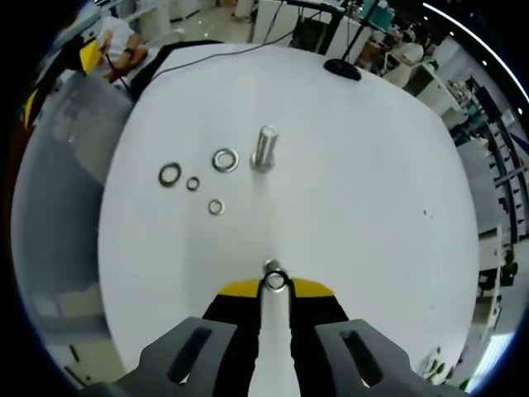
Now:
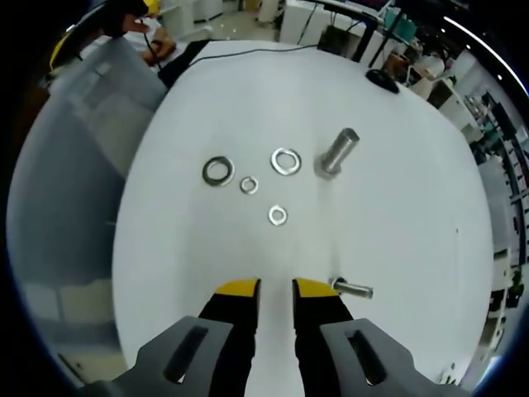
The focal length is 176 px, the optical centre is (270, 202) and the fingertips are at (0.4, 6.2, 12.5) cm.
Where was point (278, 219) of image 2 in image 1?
[217, 211]
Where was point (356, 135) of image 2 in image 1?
[274, 131]
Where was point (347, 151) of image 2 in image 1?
[271, 146]
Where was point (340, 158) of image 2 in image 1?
[268, 153]
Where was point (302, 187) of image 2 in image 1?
[238, 181]
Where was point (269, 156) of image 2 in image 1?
[212, 157]
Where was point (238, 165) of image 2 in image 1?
[186, 168]
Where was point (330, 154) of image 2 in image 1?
[258, 150]
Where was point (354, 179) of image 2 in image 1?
[293, 170]
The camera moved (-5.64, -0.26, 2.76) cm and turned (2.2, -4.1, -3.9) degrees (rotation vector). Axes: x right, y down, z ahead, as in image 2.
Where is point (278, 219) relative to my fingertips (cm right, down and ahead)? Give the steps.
Same point in image 1: (217, 211)
Lens distortion: small
With the camera's turn undone = (217, 211) rotated by (-2.2, 4.1, 3.9) degrees = (230, 214)
Shift in x = 230 - 278 = -48 px
Pixels from centre = 230 - 270 = -40 px
Depth = (focal length * move right - pixels from centre * move ahead) / shift = (176 * (-5.64) - (-40) * 2.76) / (-48) = (-992.64 - (-110.4)) / (-48) = -882.24 / (-48) = 18.4 cm
Right of the camera = (x - centre x) * depth / focal length = (278 - 270) * 18.4 / 176 = 0.8 cm
Down from the camera = (y - centre y) * depth / focal length = (219 - 202) * 18.4 / 176 = 1.8 cm
From the fingertips = (right, down, depth) - fingertips = (0.8, 1.8, 18.4) - (0.4, 6.2, 12.5) = (0.4, -4.4, 5.9) cm
If I closed now, would that point be between the fingertips? no
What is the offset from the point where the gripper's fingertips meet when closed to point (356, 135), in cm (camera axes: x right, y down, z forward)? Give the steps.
Same point in image 1: (274, 131)
Lens distortion: too large to triangulate
Depth by eye ~ 13.7 cm
Right of the camera ~ 7.8 cm
Down from the camera ~ -6.1 cm
From the fingertips = (right, down, depth) - fingertips = (7.8, -6.1, 13.7) - (0.4, 6.2, 12.5) = (7.4, -12.3, 1.2) cm
If I closed now, would that point be between the fingertips? no
